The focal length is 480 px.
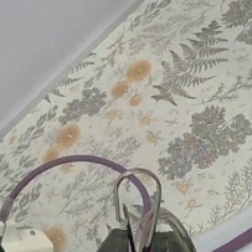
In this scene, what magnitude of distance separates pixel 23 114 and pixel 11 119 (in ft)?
0.070

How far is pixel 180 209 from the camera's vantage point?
0.585 m

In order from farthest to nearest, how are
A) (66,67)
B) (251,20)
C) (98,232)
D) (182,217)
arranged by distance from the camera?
(66,67) > (251,20) > (98,232) > (182,217)

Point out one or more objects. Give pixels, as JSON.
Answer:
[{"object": "keyring", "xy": [140, 189]}]

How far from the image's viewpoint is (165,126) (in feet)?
2.191

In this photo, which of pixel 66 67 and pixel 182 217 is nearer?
pixel 182 217

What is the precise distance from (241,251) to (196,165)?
32.9 cm

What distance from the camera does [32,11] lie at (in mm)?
774

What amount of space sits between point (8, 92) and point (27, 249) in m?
0.376

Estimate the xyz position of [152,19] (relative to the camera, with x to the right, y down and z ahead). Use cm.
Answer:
(4.3, -17.1, 80.6)

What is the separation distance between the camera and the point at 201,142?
2.056ft

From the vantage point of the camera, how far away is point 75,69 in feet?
2.698

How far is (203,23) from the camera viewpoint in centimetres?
74.8

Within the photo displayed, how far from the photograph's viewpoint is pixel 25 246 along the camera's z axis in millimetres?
499

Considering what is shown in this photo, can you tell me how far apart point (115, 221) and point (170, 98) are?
19.4 centimetres

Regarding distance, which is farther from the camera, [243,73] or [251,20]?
[251,20]

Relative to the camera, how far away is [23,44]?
78.9 cm

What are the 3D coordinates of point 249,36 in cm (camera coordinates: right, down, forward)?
(17.6, -12.5, 69.0)
